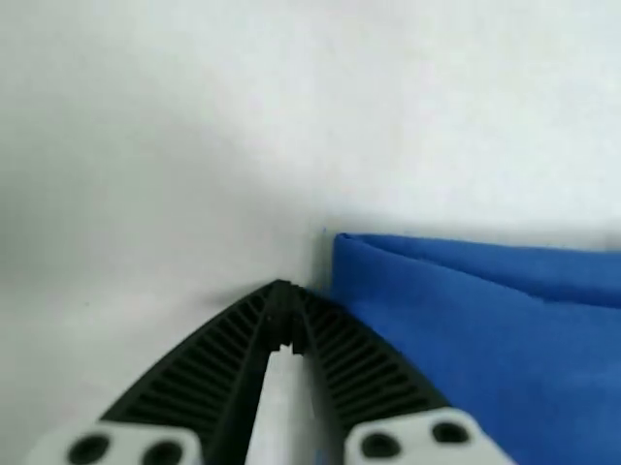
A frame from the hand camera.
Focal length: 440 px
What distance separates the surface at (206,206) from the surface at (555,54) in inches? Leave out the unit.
3.8

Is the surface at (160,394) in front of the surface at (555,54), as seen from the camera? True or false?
true

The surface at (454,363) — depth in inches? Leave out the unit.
5.2

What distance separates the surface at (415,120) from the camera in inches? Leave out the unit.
4.5

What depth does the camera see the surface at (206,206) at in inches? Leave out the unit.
4.8

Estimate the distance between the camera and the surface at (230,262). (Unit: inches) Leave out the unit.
5.1

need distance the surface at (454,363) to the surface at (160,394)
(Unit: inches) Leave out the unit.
3.4

